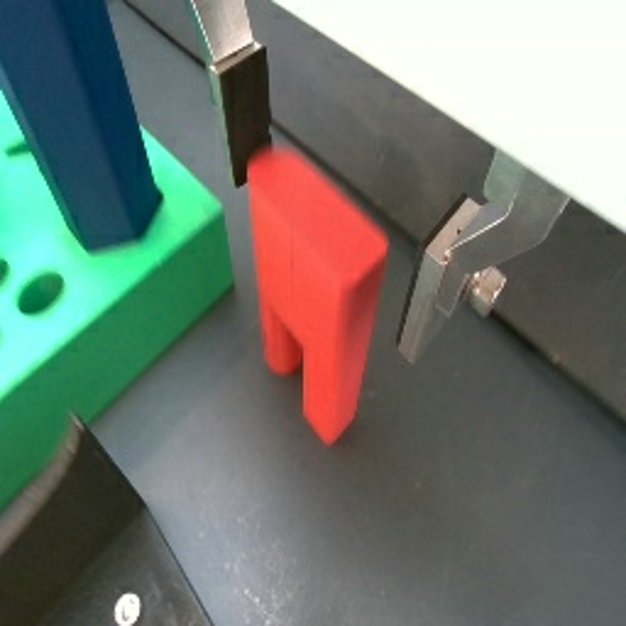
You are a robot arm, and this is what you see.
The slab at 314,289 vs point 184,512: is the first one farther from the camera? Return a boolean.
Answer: false
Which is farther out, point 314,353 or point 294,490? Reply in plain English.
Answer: Looks like point 294,490.
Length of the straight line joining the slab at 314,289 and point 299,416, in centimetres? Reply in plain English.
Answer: They're about 8.7 cm apart.
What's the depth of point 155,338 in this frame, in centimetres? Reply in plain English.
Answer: I'd say 22.0 cm.
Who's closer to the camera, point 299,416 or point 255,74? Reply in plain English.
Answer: The closer one is point 255,74.
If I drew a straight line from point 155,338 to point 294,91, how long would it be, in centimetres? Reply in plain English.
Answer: Close to 19.7 cm.
